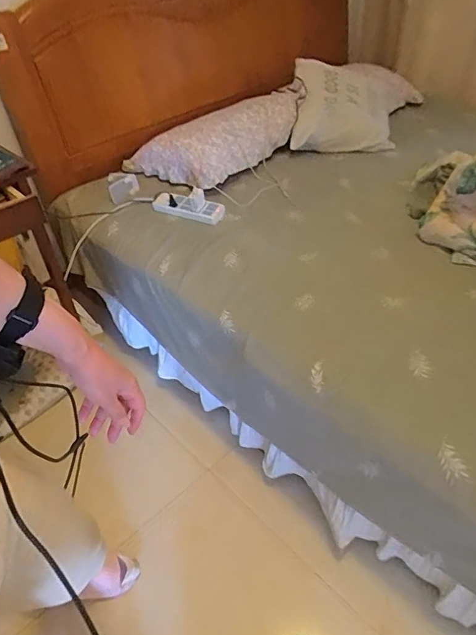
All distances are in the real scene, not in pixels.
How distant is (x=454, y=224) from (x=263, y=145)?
2.650 feet

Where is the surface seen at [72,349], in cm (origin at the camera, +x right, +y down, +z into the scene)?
(-17.5, 3.4, 46.6)

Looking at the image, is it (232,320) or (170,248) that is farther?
(170,248)

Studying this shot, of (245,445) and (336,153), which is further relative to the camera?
(336,153)

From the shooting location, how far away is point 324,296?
114.0cm

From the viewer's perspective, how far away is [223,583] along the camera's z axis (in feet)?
3.723

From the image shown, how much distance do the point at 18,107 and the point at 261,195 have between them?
79.7 cm

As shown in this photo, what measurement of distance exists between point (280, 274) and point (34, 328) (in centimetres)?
81.3

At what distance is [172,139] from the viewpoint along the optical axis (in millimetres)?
1553

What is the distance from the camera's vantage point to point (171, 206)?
4.660 ft

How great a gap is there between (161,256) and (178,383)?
1.345 feet

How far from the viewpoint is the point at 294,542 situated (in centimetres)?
113.4

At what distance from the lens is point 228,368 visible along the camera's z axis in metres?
1.094

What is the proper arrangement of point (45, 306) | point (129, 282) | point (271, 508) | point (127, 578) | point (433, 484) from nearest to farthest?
point (45, 306) → point (433, 484) → point (127, 578) → point (271, 508) → point (129, 282)

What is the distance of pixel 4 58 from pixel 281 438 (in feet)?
4.279

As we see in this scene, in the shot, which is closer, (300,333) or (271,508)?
(300,333)

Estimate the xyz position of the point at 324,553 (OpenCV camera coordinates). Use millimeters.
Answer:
(214, 584, 1092)

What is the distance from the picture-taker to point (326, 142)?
163.7cm

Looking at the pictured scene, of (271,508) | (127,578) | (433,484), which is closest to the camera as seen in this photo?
(433,484)

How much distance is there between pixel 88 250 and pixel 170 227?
277 mm

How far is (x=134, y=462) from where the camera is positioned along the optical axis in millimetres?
1343

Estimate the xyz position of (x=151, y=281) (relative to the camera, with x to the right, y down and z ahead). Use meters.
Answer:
(-0.249, -0.103, 1.282)

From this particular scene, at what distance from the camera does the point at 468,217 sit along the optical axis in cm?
107.7
